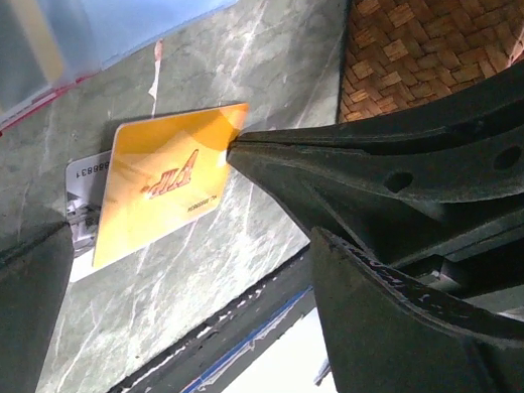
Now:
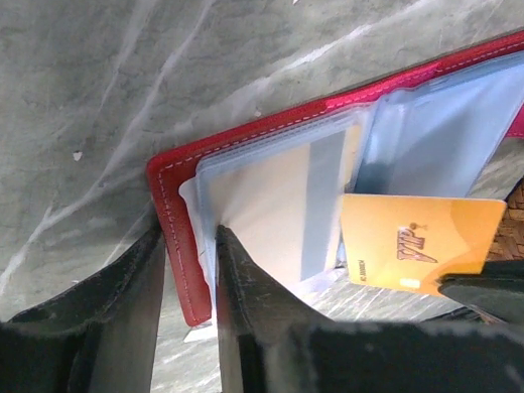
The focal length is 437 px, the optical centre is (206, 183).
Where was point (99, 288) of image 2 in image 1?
on the gripper
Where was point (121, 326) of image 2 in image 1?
on the gripper
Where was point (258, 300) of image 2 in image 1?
on the gripper
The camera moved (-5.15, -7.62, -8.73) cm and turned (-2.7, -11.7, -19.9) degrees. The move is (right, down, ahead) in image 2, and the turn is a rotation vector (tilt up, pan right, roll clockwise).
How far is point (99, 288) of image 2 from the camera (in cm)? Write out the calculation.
Same point in image 1: it moves with the camera, so can't triangulate
Depth by eye: about 8.9 cm
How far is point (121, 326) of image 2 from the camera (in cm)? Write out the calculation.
Same point in image 1: it moves with the camera, so can't triangulate
Depth by eye: about 7.8 cm
